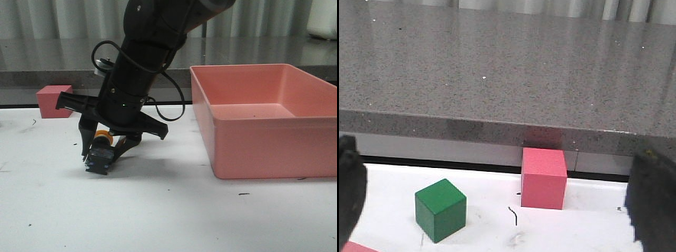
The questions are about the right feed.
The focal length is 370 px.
From this photo, how wide is the green cube located at (440, 208)?
Approx. 7 cm.
distance from camera to the green cube located at (440, 208)?
Approx. 46 cm.
The pink cube located at (543, 178) — depth?
Approx. 51 cm.
